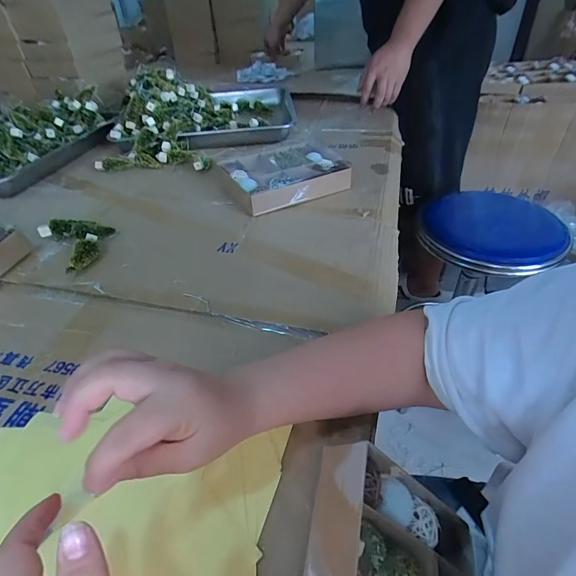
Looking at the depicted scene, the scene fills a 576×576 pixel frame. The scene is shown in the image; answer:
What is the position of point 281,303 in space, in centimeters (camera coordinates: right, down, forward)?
(-0.8, 2.0, 47.0)

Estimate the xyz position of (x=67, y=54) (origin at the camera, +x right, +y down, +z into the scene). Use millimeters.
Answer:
(-583, -617, 964)

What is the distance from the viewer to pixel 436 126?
1.084 metres

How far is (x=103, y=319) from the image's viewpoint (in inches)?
17.94

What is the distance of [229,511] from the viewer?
28.8cm

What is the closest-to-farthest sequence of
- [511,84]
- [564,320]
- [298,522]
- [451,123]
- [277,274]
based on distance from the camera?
1. [564,320]
2. [298,522]
3. [277,274]
4. [451,123]
5. [511,84]

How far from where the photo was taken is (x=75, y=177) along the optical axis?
78.4 centimetres

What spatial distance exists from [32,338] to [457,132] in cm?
126.0

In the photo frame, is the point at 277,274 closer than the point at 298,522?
No

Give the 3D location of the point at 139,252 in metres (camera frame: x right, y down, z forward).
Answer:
(-0.226, -0.055, 0.553)

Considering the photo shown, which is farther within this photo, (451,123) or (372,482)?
(451,123)

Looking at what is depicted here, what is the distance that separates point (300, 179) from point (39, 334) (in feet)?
1.497

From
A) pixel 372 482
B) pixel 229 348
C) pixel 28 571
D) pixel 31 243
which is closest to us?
pixel 28 571

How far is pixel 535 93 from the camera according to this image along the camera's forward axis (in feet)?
4.145

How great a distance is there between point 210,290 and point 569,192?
1.464 m

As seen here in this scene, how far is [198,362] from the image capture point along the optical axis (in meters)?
0.420

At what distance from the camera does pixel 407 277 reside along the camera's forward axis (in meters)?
1.505

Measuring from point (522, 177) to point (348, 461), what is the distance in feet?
4.875

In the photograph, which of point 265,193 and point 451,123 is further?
point 451,123

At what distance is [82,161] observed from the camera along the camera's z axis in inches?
32.33

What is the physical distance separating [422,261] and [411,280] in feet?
0.300

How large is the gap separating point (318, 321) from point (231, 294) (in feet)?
0.417

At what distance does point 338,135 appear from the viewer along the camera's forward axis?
883 mm
